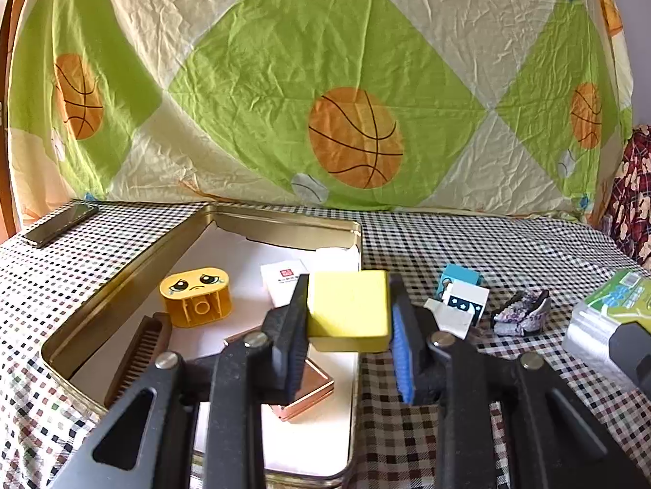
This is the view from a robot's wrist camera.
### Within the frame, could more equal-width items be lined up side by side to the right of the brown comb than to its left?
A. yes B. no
A

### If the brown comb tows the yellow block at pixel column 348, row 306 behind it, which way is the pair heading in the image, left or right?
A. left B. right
A

